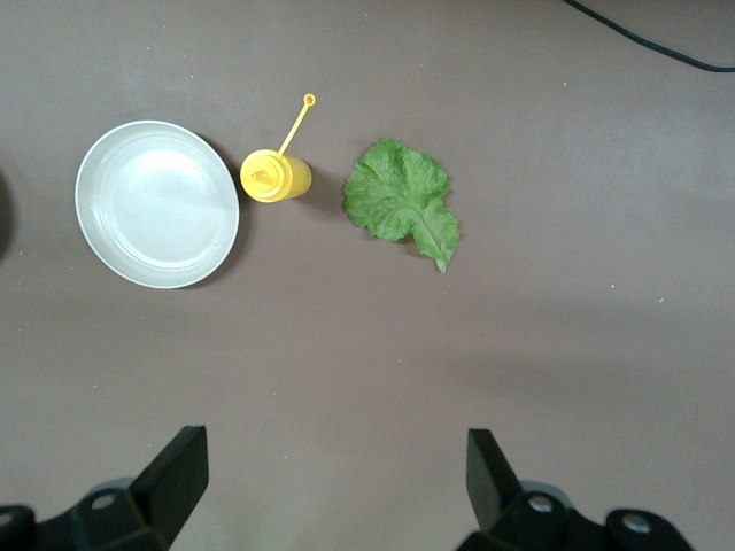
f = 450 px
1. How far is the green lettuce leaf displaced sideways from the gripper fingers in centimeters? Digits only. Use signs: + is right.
4.5
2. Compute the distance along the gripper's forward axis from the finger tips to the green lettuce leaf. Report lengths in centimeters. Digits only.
37.3
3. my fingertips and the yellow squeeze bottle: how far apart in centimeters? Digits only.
27.9
